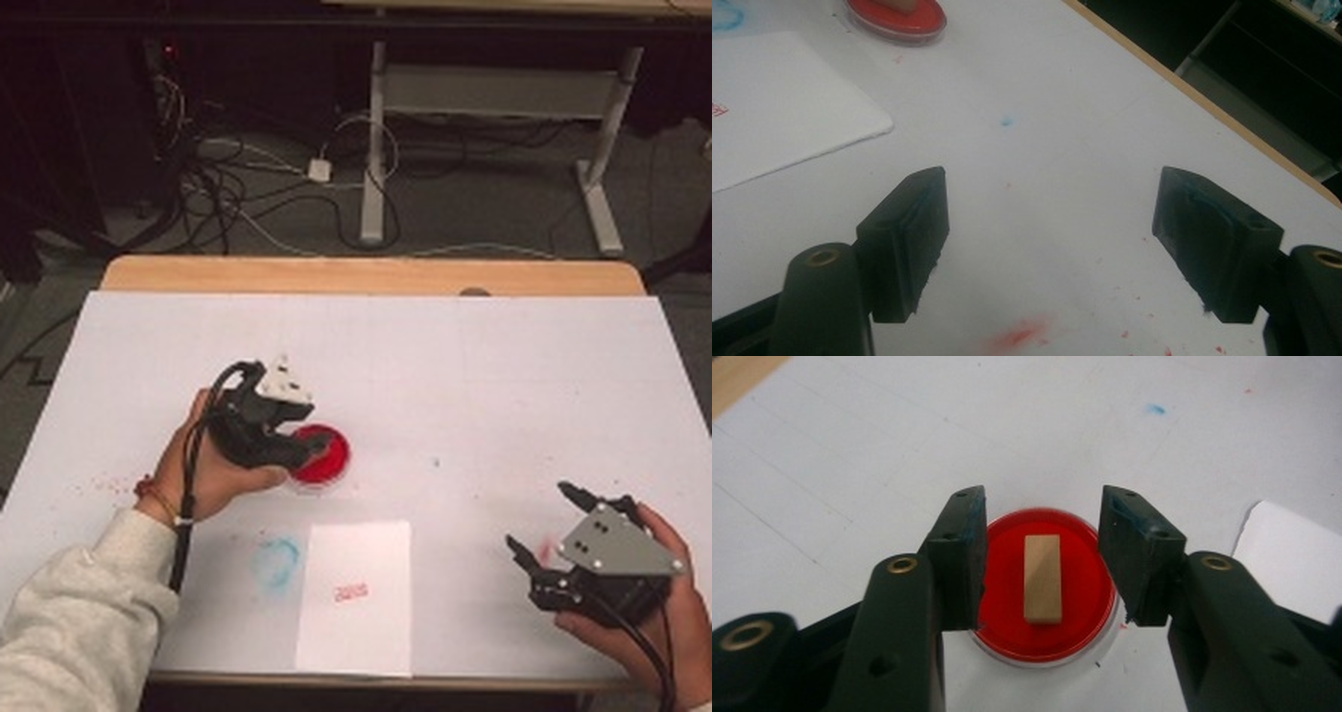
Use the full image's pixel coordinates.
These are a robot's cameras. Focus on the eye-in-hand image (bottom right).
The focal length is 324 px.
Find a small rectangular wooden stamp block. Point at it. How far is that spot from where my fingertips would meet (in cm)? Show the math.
Where the fingertips would meet: pixel (1041, 520), depth: about 10.8 cm
Small rectangular wooden stamp block: pixel (1044, 577), depth: about 13.2 cm
Ahead = object depth - fingertip depth = 13.2 - 10.8 = 2.4 cm
Right of the fingertips: about 0.2 cm
Down from the fingertips: about 2.2 cm
Total distance = sqrt(ahead^2 + right^2 + down^2) = sqrt(2.4^2 + 0.2^2 + 2.2^2) = 3.3 cm
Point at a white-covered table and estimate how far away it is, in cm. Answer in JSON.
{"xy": [861, 445], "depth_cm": 21.4}
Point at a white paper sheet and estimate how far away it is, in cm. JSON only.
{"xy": [1283, 540], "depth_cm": 16.5}
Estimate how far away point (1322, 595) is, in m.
0.154
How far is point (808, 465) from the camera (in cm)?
21.2
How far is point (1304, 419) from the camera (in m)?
0.194
